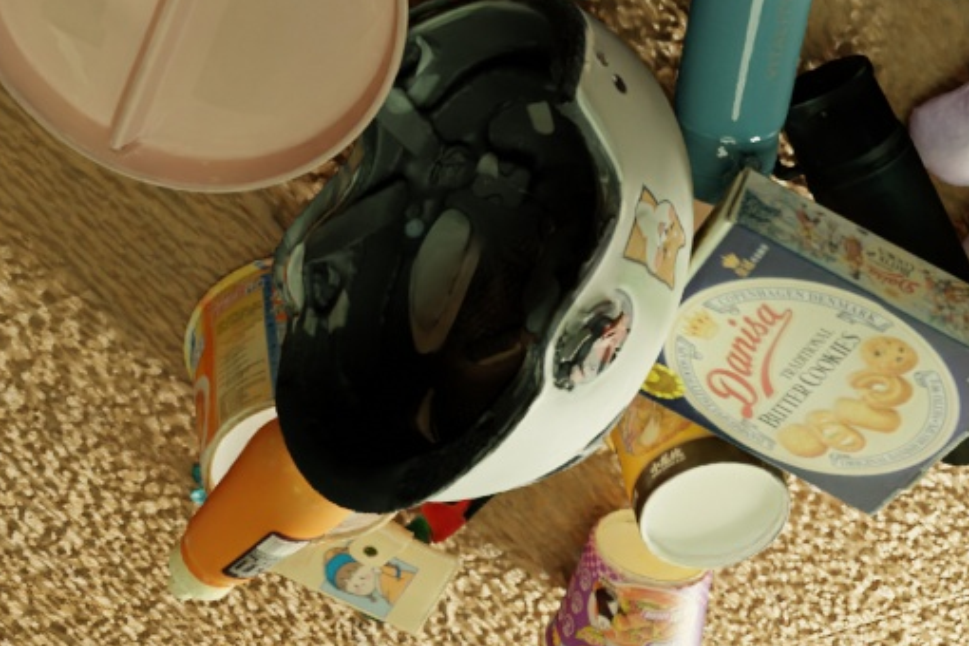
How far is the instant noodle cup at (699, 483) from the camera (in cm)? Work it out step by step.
Opposite edges: (609, 436), (780, 532)
Actual span ≈ 12.2 cm
Span in pixels = √((780 - 609)² + (532 - 436)²) = 196 px
Focal length ≈ 1740 px
Distance from the camera = focal length × actual span / span in pixels = 1740 × 12.2 / 196 = 108.3 cm
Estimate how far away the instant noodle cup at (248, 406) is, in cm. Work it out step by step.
Opposite edges: (233, 270), (350, 535)
Actual span ≈ 16.9 cm
Span in pixels = √((350 - 233)² + (535 - 270)²) = 290 px
Distance from the camera = focal length × actual span / span in pixels = 1740 × 16.9 / 290 = 101.4 cm
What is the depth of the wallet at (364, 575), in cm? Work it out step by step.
Opposite edges: (283, 560), (424, 624)
Actual span ≈ 10.2 cm
Span in pixels = √((424 - 283)² + (624 - 560)²) = 155 px
Distance from the camera = focal length × actual span / span in pixels = 1740 × 10.2 / 155 = 114.5 cm
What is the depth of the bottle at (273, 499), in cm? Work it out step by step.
Opposite edges: (171, 591), (305, 479)
Actual span ≈ 9.5 cm
Span in pixels = √((305 - 171)² + (591 - 479)²) = 175 px
Distance from the camera = focal length × actual span / span in pixels = 1740 × 9.5 / 175 = 94.5 cm
